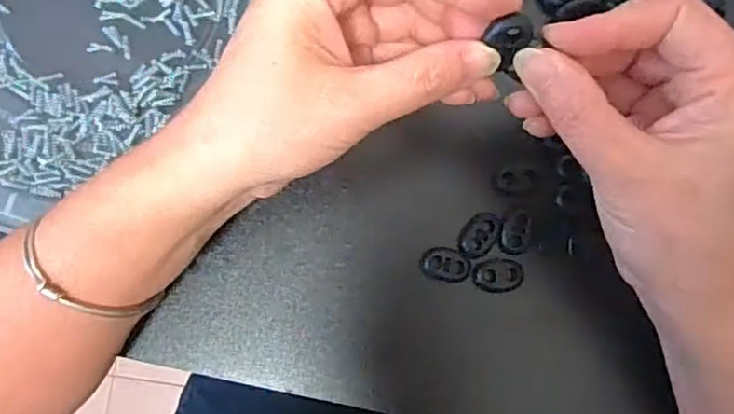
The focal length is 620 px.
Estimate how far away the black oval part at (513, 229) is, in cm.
29.1
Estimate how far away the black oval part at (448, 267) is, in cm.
29.0
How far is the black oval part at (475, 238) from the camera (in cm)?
29.1
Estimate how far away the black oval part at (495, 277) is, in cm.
29.1
